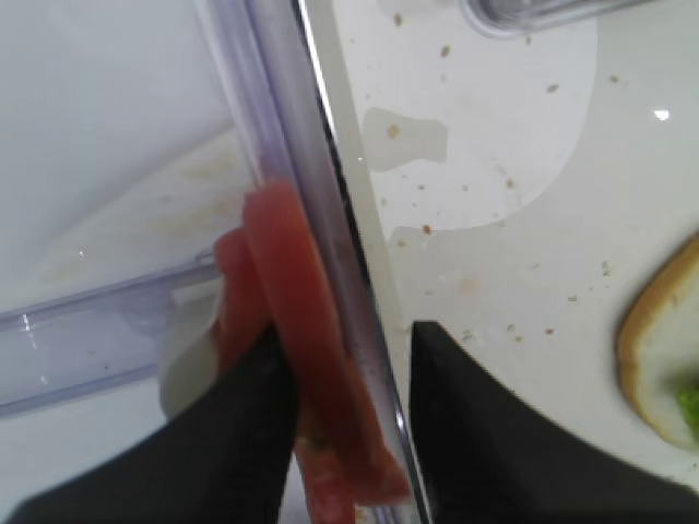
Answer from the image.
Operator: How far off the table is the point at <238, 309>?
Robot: It's 53 mm up.
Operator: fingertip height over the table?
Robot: The drop is 50 mm.
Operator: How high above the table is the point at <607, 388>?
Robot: It's 0 mm up.
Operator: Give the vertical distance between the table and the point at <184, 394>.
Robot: Its height is 57 mm.
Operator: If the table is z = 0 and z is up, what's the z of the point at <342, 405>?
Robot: It's 66 mm up.
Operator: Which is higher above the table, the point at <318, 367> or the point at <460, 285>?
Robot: It's the point at <318, 367>.
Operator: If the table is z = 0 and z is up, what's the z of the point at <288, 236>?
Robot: It's 56 mm up.
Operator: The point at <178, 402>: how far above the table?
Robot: It's 58 mm up.
